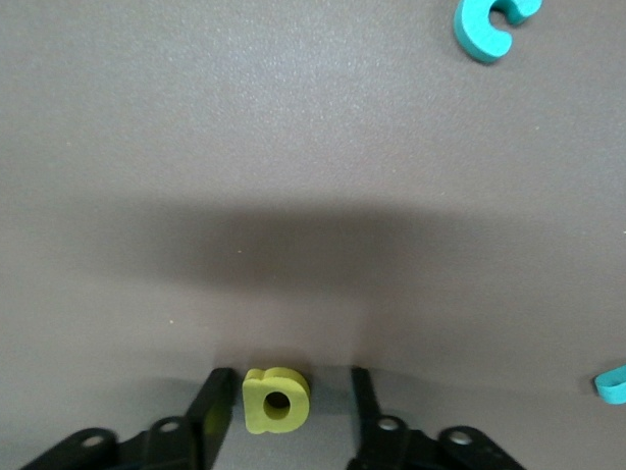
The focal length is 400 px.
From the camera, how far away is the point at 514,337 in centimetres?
15.1

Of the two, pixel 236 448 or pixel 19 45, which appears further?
pixel 236 448

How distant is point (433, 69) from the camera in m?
0.132

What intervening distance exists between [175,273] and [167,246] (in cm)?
1.1

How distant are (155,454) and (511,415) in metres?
0.136

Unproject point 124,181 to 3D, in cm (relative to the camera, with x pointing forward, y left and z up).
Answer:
(13.7, 6.5, 1.8)

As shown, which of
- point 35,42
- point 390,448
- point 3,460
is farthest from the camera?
point 3,460

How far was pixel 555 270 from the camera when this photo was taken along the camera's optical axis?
14.6 centimetres

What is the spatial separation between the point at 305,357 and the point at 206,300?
0.143ft

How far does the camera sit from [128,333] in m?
0.148

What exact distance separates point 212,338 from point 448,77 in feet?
0.411

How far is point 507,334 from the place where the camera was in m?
0.151

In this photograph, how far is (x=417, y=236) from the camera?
14.3cm

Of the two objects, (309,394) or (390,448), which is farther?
(309,394)

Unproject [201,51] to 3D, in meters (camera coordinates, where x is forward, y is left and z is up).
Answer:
(0.129, 0.037, 0.060)

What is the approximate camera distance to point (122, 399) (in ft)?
0.504

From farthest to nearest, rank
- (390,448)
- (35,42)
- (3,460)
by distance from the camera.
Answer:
1. (3,460)
2. (35,42)
3. (390,448)

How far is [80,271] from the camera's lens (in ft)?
0.470

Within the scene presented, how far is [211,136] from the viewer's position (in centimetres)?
13.5

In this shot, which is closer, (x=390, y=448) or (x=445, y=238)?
(x=390, y=448)

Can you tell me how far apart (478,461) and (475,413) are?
0.069 m

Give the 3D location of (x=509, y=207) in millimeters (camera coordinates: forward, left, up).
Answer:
(141, -70, 10)

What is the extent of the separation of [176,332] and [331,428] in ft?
0.239
